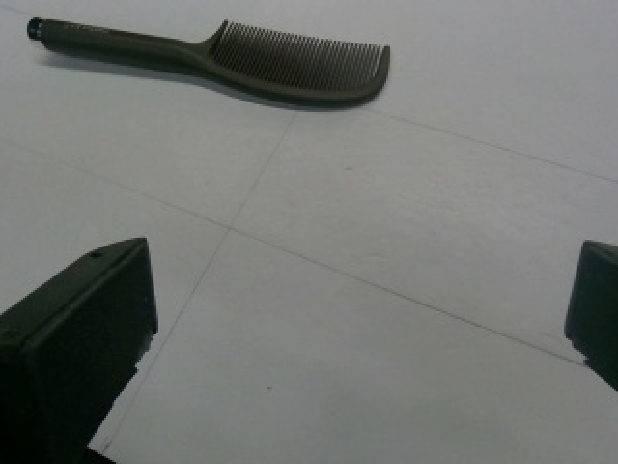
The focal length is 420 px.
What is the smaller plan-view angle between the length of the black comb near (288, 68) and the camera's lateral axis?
14 degrees.

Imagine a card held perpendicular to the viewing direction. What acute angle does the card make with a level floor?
25 degrees.

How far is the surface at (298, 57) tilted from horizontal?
4 degrees.

